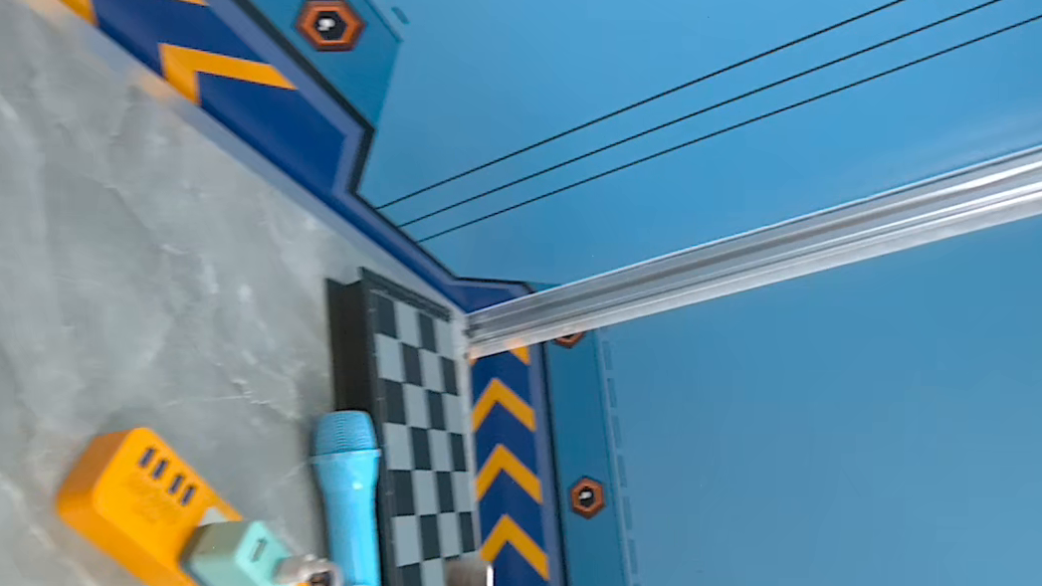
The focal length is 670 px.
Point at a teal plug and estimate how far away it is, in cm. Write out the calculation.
Pixel: (239, 560)
Edge pixels: (183, 564), (280, 567)
Span in pixels = √((280 - 183)² + (567 - 564)²) = 97 px
True span ≈ 5.0 cm
Depth = focal length × true span / span in pixels = 670 × 5.0 / 97 = 34.5 cm
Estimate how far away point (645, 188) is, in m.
0.644
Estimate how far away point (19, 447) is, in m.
0.324
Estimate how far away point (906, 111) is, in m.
0.568
